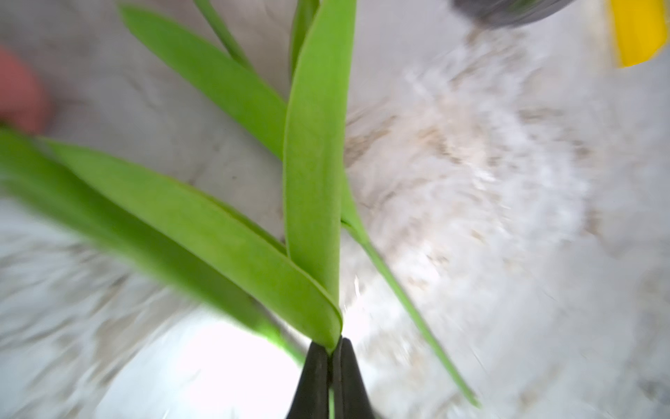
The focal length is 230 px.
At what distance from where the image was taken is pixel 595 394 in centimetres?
22.8

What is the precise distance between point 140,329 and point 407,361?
145mm

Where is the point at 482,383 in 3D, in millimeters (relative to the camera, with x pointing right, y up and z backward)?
(113, -115, -175)

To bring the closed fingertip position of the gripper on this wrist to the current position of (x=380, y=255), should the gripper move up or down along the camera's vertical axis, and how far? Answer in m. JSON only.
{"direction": "up", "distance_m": 0.031}

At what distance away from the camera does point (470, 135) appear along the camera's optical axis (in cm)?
14.0

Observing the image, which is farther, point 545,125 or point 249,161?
point 545,125

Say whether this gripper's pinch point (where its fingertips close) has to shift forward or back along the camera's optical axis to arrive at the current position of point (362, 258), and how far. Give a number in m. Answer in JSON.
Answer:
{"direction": "forward", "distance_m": 0.034}

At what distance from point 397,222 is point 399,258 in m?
0.020

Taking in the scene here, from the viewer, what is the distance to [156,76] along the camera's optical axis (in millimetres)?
90

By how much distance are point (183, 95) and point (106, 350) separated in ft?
0.341

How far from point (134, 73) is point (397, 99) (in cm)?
11.4

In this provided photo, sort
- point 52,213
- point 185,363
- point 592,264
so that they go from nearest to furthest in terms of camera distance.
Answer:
point 52,213, point 185,363, point 592,264

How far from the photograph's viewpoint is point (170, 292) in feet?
0.336

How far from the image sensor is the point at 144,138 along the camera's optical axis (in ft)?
0.301

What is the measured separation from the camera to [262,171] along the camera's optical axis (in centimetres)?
10.7

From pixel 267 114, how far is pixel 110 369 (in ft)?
0.397

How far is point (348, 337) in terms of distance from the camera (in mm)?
133

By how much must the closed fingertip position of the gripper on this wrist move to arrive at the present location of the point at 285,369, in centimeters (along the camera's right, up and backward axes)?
(-2.4, -2.4, -2.9)

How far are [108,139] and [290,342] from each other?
113 mm

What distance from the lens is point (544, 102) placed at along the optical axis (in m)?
0.155

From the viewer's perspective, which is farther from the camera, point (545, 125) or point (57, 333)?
point (545, 125)

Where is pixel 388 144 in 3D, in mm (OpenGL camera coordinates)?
(31, 37, -125)

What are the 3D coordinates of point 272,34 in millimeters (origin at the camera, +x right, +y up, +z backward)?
(-25, 74, -100)

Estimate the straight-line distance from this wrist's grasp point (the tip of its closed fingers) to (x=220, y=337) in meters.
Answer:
0.055

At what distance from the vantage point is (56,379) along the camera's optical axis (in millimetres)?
94

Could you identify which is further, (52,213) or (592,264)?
(592,264)

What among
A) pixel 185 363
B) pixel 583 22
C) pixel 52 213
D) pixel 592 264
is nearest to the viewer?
pixel 52 213
